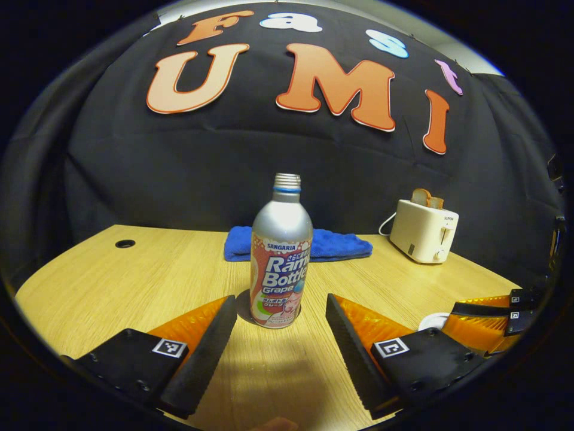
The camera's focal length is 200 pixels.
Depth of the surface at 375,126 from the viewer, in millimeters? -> The camera is 464 millimeters from the surface at 375,126.
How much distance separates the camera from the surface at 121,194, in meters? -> About 0.409 meters from the camera.
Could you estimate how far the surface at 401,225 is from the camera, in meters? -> 0.524 meters, roughly.
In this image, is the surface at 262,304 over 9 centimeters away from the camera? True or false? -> True.
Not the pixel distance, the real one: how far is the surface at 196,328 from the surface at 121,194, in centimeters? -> Estimated: 56.5 centimeters.
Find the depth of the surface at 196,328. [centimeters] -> Maybe 8.7 centimeters.
